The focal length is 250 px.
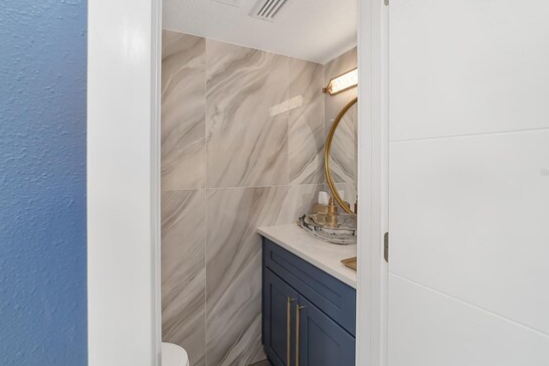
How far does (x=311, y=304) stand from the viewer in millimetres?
1194

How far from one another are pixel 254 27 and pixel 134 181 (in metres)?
1.42

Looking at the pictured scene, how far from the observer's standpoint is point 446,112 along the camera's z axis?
618 millimetres

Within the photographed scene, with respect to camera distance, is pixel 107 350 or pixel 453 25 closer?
pixel 107 350

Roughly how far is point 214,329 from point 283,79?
1.70 m

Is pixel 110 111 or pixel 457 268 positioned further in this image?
pixel 457 268

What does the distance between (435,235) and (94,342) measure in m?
0.72

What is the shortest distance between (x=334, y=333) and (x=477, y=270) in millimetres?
662

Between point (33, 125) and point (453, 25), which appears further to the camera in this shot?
point (453, 25)

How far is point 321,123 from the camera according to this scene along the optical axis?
73.1 inches

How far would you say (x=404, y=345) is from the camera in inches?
29.2

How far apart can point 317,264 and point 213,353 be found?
1.00 meters

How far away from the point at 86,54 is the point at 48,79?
5 centimetres

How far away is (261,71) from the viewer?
1620 mm

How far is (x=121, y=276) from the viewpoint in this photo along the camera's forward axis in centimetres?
27

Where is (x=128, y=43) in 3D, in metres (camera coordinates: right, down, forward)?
(-0.17, -0.16, 0.26)

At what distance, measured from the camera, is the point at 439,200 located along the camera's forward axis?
2.11 ft

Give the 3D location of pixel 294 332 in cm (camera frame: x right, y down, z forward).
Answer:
(10, 77, 132)

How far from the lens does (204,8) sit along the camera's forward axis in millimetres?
1180

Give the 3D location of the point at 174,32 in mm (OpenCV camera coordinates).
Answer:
(-593, -890, 1362)

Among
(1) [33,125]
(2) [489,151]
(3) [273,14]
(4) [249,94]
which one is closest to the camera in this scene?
(1) [33,125]

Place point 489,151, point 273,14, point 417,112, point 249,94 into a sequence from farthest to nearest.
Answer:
point 249,94 → point 273,14 → point 417,112 → point 489,151

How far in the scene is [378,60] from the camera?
2.51 feet
